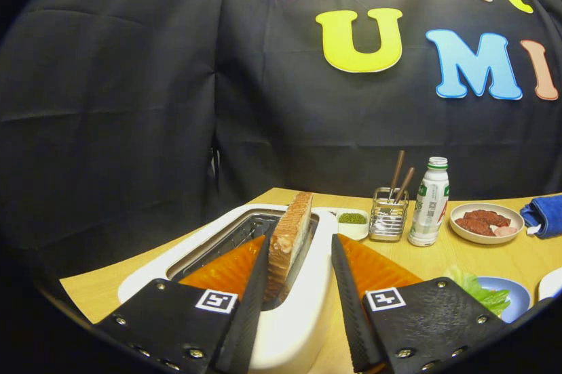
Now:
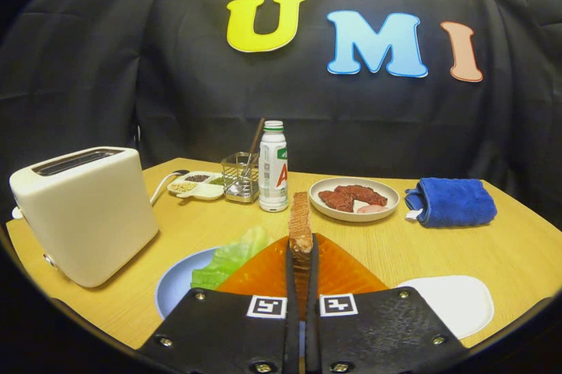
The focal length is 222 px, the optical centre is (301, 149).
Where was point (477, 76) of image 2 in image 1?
[554, 94]
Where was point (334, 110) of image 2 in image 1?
[449, 134]
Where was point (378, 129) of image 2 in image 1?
[486, 152]
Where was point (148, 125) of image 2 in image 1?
[235, 151]
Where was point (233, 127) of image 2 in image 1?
[346, 156]
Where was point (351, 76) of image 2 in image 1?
[459, 100]
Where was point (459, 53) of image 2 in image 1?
[539, 72]
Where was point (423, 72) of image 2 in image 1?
[519, 94]
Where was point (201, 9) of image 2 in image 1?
[284, 22]
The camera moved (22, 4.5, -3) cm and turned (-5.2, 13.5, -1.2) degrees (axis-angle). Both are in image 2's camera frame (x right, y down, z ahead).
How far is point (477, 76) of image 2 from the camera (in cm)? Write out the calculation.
In image 1: (554, 94)
Lens distortion: too large to triangulate
Depth ≈ 61.2 cm
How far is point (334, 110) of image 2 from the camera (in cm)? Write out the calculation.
In image 1: (449, 134)
Lens distortion: too large to triangulate
Depth ≈ 73.7 cm
